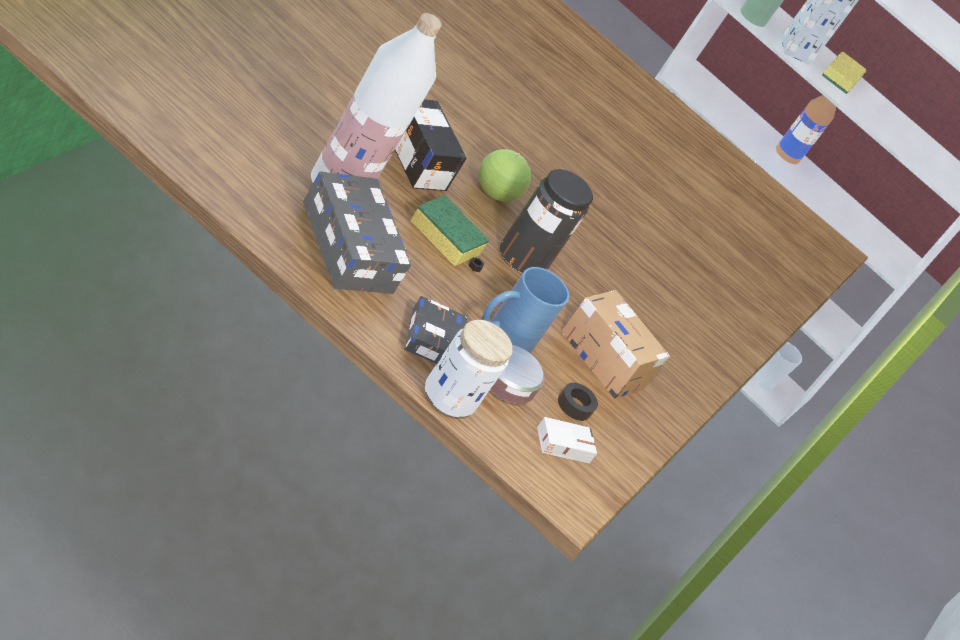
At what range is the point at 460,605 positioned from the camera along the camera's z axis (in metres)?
3.303

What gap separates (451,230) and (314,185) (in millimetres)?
216

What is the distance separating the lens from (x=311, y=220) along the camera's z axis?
248.0 cm

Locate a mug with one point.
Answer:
(529,307)

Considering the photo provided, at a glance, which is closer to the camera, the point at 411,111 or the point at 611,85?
the point at 411,111

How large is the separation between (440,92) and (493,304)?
55.8 cm

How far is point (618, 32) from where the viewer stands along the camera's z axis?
5088mm

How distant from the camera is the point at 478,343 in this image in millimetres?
2280

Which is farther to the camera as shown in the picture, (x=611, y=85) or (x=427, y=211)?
(x=611, y=85)

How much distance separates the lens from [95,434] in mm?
3179

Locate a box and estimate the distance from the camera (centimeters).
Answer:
[356,233], 241.3 centimeters

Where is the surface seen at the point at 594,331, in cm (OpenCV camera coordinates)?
(16.3, 1.6, 253.1)

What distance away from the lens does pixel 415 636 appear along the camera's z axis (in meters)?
3.201

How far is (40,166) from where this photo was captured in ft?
11.781

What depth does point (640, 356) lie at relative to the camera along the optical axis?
2.494 m

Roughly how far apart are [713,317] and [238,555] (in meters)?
0.964

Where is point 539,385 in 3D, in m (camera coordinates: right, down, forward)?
(0.081, 0.089, 2.417)

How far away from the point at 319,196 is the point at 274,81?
293 millimetres

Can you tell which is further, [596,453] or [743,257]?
[743,257]
